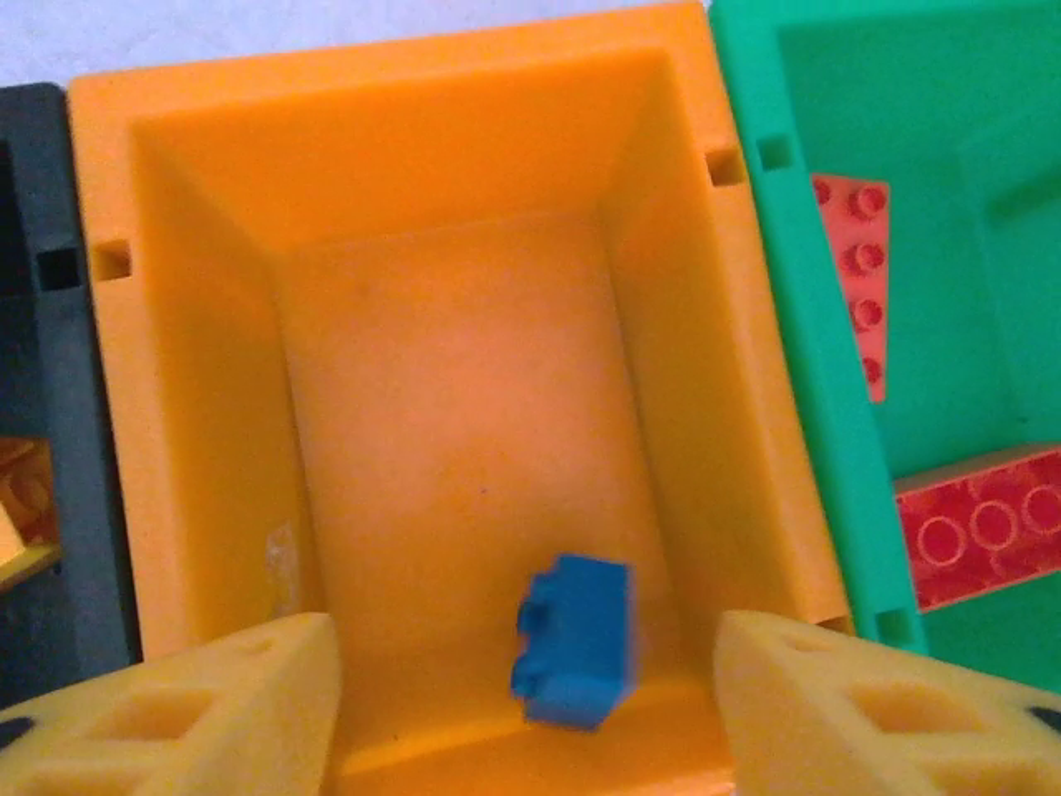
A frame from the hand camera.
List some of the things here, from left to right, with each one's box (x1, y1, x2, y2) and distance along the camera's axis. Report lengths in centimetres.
1. black plastic bin: [0, 85, 141, 708], 11.1 cm
2. orange plastic bin: [71, 3, 847, 796], 19.0 cm
3. blue toy brick: [511, 554, 633, 730], 14.8 cm
4. green plastic bin: [711, 0, 1061, 692], 17.1 cm
5. red toy brick: [812, 174, 889, 403], 18.1 cm
6. red toy brick: [895, 448, 1061, 610], 17.4 cm

